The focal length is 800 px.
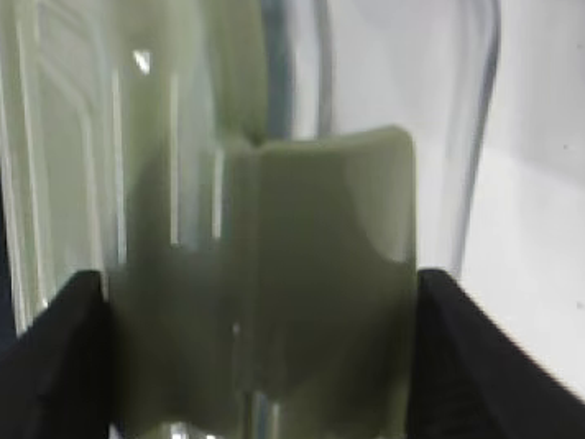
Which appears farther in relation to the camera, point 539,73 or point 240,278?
point 539,73

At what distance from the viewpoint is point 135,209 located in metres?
0.10

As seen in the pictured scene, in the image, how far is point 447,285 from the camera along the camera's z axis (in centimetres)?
11.1

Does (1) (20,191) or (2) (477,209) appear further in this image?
(2) (477,209)

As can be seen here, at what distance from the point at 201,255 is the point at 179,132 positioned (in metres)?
0.01

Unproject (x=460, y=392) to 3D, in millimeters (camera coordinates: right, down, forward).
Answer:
(18, 19, 90)

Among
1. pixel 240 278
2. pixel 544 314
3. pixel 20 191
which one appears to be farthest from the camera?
pixel 544 314

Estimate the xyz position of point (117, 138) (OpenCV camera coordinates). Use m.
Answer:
(-0.021, -0.009, 0.093)

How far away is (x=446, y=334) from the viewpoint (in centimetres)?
9.8

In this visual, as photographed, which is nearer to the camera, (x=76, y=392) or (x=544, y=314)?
(x=76, y=392)

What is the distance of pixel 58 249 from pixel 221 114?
70 millimetres

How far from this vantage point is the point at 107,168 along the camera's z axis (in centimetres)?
9.9

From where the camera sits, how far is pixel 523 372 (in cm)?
9.1

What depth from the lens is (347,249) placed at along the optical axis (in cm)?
9.2

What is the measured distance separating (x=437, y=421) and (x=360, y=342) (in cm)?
1.3

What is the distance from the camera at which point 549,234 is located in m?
0.20

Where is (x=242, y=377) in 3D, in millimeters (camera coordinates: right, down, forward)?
(-6, 18, 94)

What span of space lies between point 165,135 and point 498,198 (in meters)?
0.14

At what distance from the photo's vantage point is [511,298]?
0.718 ft

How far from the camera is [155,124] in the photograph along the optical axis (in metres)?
0.09

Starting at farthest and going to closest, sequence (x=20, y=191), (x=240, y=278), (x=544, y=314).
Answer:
1. (x=544, y=314)
2. (x=20, y=191)
3. (x=240, y=278)

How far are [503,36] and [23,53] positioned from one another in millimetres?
117
